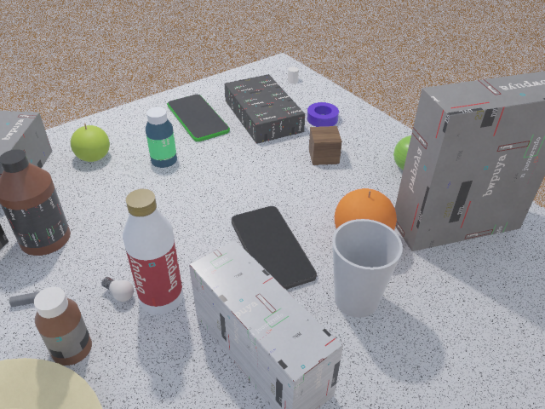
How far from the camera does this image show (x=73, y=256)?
68.8 cm

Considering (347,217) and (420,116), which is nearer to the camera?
(420,116)

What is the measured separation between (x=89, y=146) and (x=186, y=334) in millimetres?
370

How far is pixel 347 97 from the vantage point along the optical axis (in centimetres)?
100.6

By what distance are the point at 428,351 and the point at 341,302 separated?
11.2cm

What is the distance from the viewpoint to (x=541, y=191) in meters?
1.82

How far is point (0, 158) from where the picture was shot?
61.7 cm

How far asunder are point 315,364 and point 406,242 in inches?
11.82

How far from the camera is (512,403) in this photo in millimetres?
539

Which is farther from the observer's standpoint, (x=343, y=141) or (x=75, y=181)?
(x=343, y=141)

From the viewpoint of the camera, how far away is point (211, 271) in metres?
0.55

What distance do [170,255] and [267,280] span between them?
0.381 feet

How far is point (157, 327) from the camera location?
0.60m

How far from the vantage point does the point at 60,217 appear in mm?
680

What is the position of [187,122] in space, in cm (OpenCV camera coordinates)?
(-15.2, -14.7, 92.0)

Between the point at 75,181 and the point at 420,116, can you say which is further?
the point at 75,181

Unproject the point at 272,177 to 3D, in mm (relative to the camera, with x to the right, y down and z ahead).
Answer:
(-1, -43, 817)
